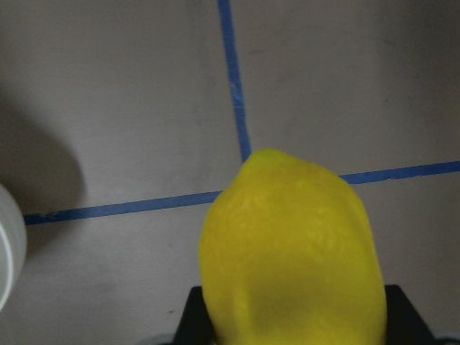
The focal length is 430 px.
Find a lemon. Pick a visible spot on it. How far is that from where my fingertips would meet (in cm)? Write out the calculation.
Where the fingertips would meet: pixel (294, 307), depth ≈ 16.0 cm
Lemon: pixel (294, 291), depth ≈ 12.2 cm
Ahead = object depth - fingertip depth = 12.2 - 16.0 = -3.8 cm
Right of the fingertips ≈ -0.3 cm
Down from the fingertips ≈ -1.8 cm
Distance = √(ahead² + right² + down²) = √((-3.8)² + (-0.3)² + (-1.8)²) = 4.2 cm
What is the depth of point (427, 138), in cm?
37.1
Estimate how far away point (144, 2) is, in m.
0.338
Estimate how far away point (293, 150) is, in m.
0.371
